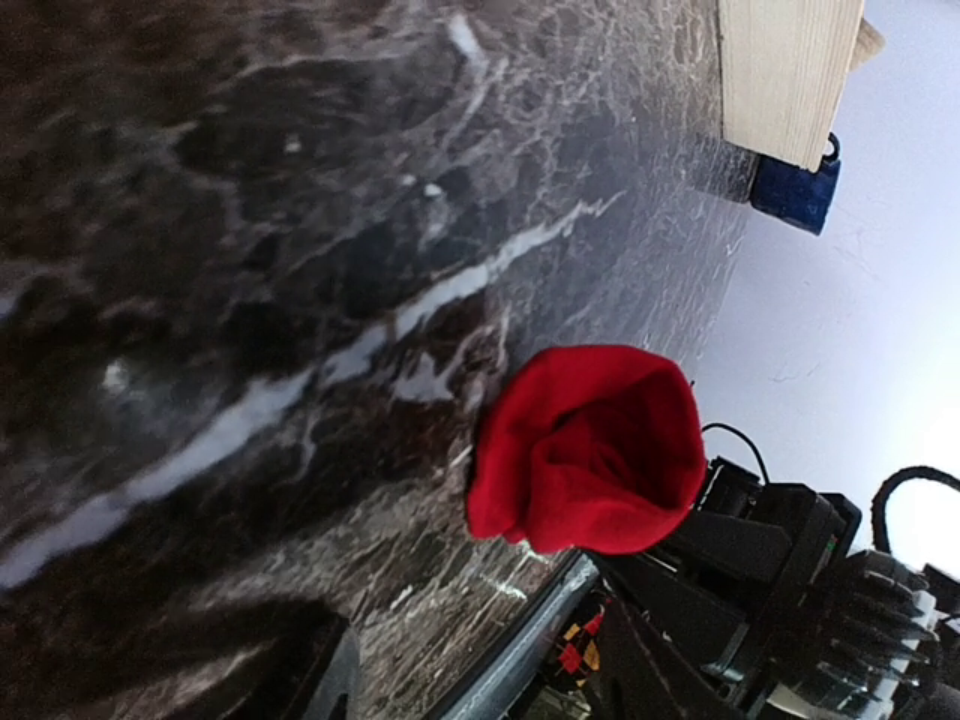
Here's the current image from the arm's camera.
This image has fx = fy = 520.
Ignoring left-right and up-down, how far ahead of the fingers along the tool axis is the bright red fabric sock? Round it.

Roughly 0.04 meters.

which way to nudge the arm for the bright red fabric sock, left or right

Right, judging by the image.

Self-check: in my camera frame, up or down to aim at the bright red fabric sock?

Go up.

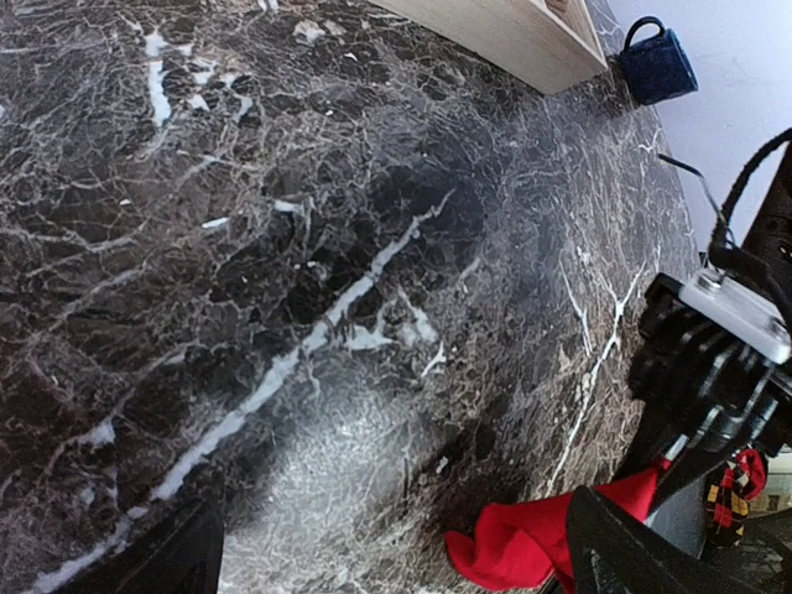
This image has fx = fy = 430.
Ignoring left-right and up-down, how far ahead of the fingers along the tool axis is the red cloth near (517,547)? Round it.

Roughly 0.03 meters.

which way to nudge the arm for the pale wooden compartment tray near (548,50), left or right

Right, judging by the image.

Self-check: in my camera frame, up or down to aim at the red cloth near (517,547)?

Go down.

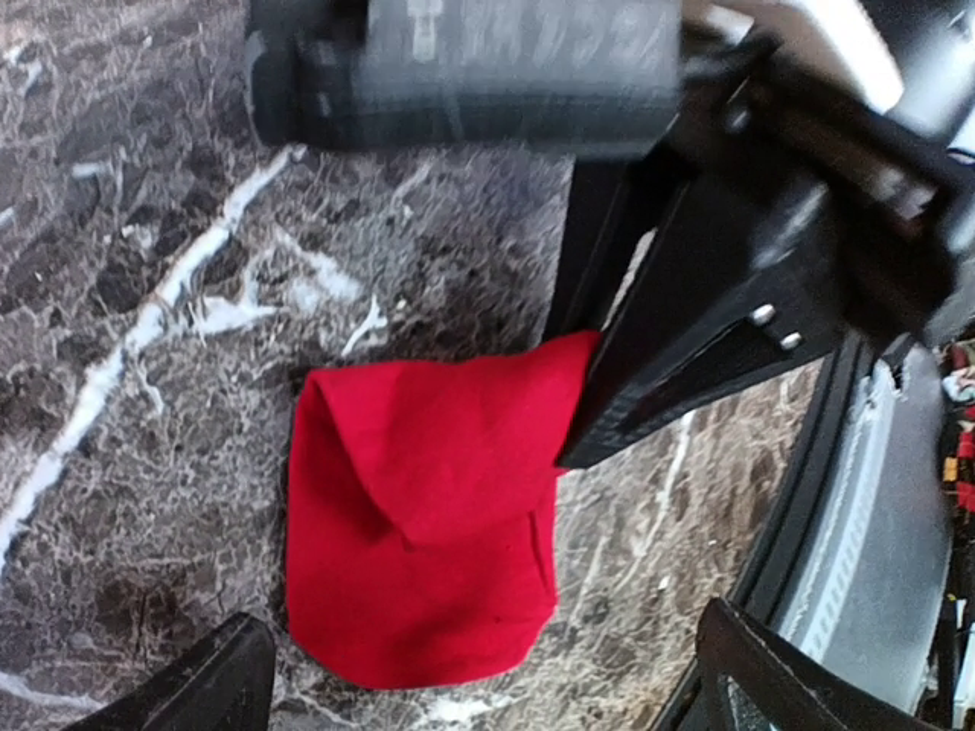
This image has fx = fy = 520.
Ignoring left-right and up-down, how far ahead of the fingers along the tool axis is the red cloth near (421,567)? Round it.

Roughly 0.03 meters.

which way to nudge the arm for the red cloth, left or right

Left, judging by the image.

